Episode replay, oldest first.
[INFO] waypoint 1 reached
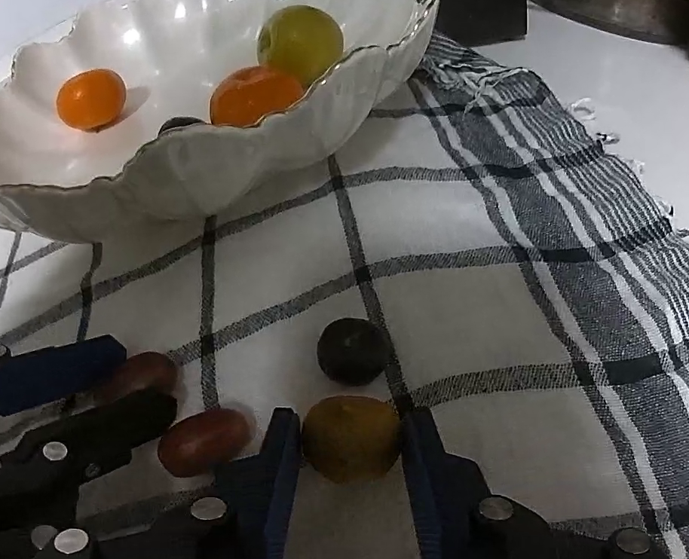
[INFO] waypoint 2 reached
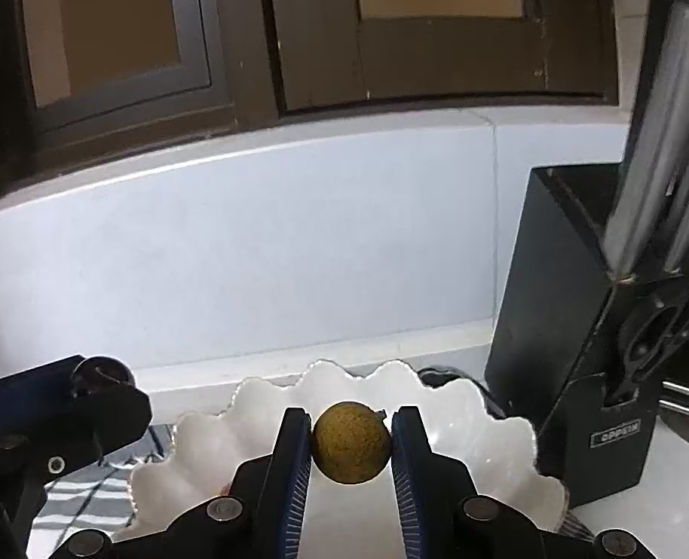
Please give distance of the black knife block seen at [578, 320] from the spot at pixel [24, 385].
0.256 m
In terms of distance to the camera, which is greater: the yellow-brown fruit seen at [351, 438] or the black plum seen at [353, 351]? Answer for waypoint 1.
the black plum
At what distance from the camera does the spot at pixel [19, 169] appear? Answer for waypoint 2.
0.436 m
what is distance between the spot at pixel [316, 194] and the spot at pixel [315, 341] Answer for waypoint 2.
0.141 m
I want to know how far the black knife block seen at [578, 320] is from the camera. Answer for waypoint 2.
0.230 m
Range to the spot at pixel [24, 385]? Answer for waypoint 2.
0.123 m
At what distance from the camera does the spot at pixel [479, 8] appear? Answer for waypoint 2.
0.390 m
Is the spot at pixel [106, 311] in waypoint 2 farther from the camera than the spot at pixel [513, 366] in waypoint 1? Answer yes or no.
yes
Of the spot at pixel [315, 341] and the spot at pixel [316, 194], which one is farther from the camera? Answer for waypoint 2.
the spot at pixel [315, 341]
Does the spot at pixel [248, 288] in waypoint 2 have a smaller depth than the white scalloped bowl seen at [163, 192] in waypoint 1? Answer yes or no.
no
